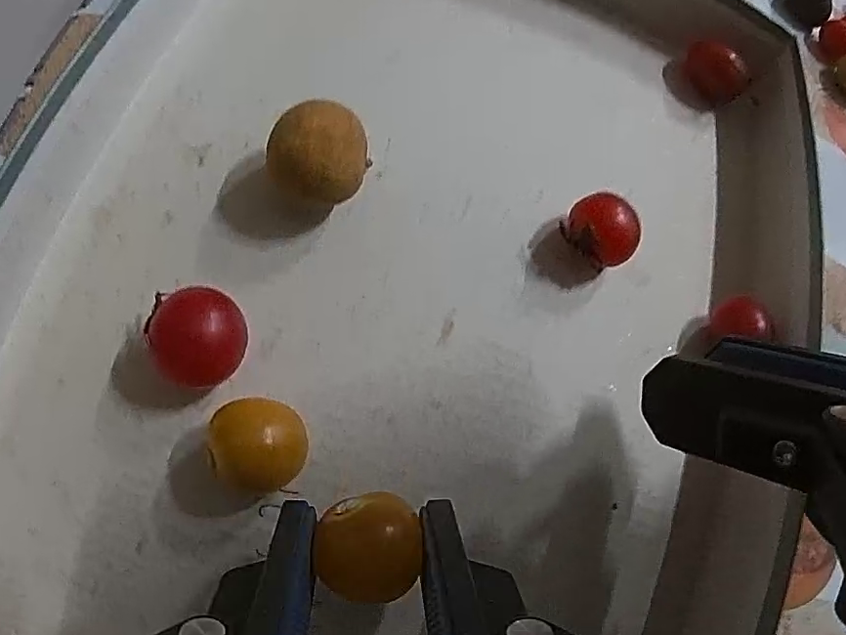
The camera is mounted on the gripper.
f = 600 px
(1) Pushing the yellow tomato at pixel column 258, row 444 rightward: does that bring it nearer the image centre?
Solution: yes
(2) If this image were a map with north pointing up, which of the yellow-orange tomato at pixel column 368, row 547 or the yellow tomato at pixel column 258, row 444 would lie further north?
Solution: the yellow tomato
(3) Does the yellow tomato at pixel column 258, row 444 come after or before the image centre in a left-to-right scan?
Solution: before
